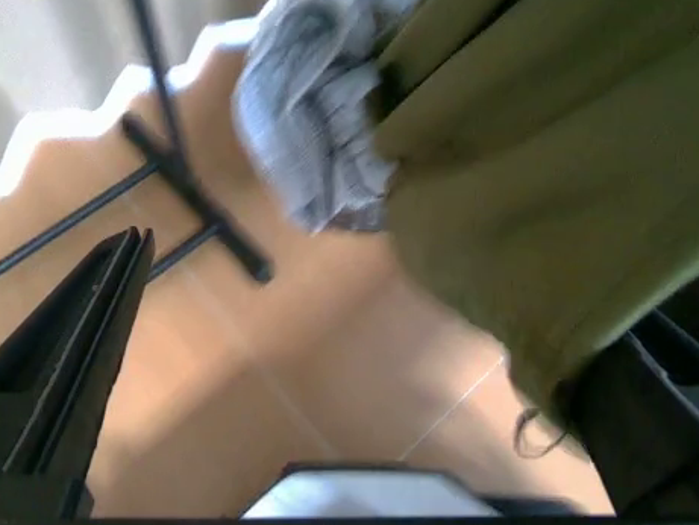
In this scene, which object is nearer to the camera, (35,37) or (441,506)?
(441,506)

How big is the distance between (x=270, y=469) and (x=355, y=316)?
0.259 m

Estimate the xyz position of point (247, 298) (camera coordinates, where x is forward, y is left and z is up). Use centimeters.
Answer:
(76.7, 16.2, -5.5)

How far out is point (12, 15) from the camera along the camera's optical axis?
2.062 feet

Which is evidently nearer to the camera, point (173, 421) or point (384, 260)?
point (173, 421)

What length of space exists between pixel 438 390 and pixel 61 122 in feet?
2.555

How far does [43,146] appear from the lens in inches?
32.05

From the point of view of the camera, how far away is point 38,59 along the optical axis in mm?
701

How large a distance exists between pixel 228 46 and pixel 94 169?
37.0 cm

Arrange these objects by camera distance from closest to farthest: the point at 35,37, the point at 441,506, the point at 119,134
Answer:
the point at 441,506
the point at 35,37
the point at 119,134

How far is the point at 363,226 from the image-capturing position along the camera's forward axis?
81.1 cm

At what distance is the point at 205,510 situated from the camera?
64.5cm

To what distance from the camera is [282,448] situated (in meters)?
0.690

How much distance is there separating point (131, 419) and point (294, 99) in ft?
1.731

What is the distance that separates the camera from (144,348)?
71.1 cm

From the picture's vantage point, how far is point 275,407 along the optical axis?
71.0cm

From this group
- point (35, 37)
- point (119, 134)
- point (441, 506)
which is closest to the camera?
point (441, 506)

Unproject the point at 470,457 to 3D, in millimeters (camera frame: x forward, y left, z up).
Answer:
(731, -171, -280)

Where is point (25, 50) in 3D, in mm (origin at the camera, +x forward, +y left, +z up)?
(677, 480, 314)

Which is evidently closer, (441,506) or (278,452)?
(441,506)

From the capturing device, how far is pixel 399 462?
2.338ft

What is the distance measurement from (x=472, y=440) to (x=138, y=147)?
72.3 cm

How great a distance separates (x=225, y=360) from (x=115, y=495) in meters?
0.230
